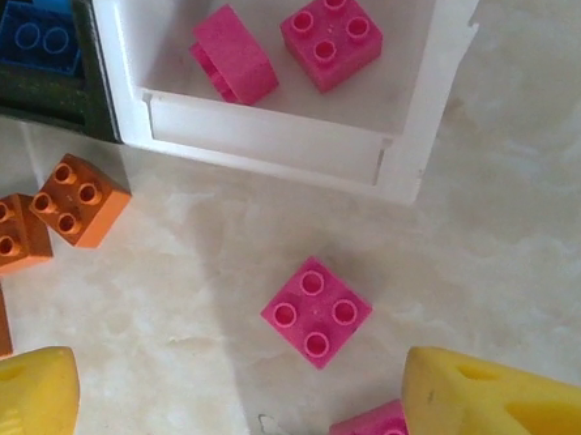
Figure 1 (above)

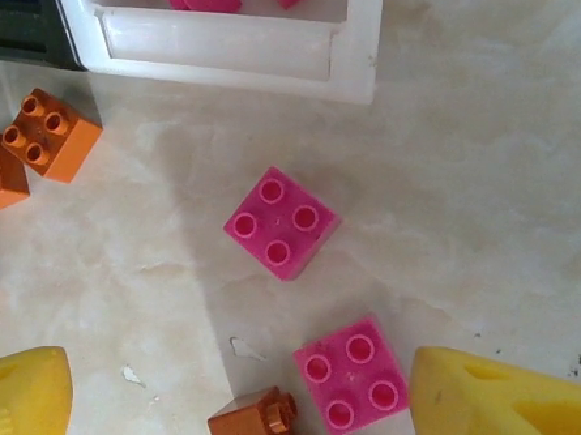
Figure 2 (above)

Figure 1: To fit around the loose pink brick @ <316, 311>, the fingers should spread 0.031 m.
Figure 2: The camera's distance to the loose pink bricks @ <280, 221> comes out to 0.191 m.
